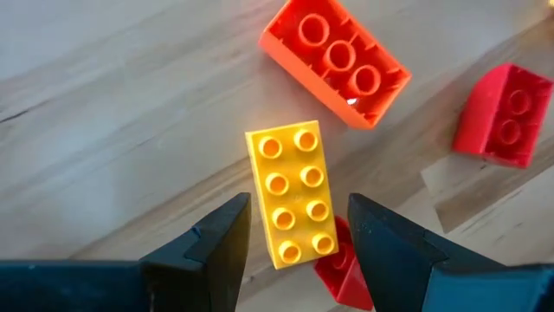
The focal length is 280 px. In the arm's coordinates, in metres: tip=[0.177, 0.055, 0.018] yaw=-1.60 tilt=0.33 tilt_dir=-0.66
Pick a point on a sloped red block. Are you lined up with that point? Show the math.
Sloped red block: at (503, 114)
Going straight down, the gripper lands at: (295, 199)
Offset right in the picture ≈ 0.114 m
Offset up in the picture ≈ 0.038 m
Picture right, in the arm's axes = (cos(yaw), sin(yaw)) = (cos(-1.60), sin(-1.60)) = (-0.029, -1.000)
Picture up, in the arm's axes = (-sin(yaw), cos(yaw)) = (1.000, -0.029)
Move = offset right × picture right + offset up × picture up = 0.114 × (-0.029, -1.000) + 0.038 × (1.000, -0.029) = (0.035, -0.115) m
Goal = tip + move = (0.177, 0.055) + (0.035, -0.115) = (0.212, -0.060) m
Length of the move = √(0.035² + (-0.115)²) = 0.120 m
Lined up (within 0.02 m)? 0.120 ≥ 0.02, so no
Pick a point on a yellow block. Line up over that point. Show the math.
Yellow block: at (293, 194)
Going straight down, the gripper lands at: (295, 199)
Offset right in the picture ≈ -0.001 m
Offset up in the picture ≈ 0.002 m
Picture right, in the arm's axes = (cos(yaw), sin(yaw)) = (cos(-1.60), sin(-1.60)) = (-0.029, -1.000)
Picture up, in the arm's axes = (-sin(yaw), cos(yaw)) = (1.000, -0.029)
Move = offset right × picture right + offset up × picture up = -0.001 × (-0.029, -1.000) + 0.002 × (1.000, -0.029) = (0.002, 0.001) m
Goal = tip + move = (0.177, 0.055) + (0.002, 0.001) = (0.179, 0.056) m
Length of the move = √(0.002² + 0.001²) = 0.002 m
Lined up before moving (within 0.02 m)? 0.002 < 0.02, so yes
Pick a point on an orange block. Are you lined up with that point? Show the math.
Orange block: at (336, 57)
Going straight down, the gripper lands at: (295, 199)
Offset right in the picture ≈ 0.020 m
Offset up in the picture ≈ 0.063 m
Picture right, in the arm's axes = (cos(yaw), sin(yaw)) = (cos(-1.60), sin(-1.60)) = (-0.029, -1.000)
Picture up, in the arm's axes = (-sin(yaw), cos(yaw)) = (1.000, -0.029)
Move = offset right × picture right + offset up × picture up = 0.020 × (-0.029, -1.000) + 0.063 × (1.000, -0.029) = (0.062, -0.022) m
Goal = tip + move = (0.177, 0.055) + (0.062, -0.022) = (0.239, 0.033) m
Length of the move = √(0.062² + (-0.022)²) = 0.066 m
Lined up (within 0.02 m)? 0.066 ≥ 0.02, so no
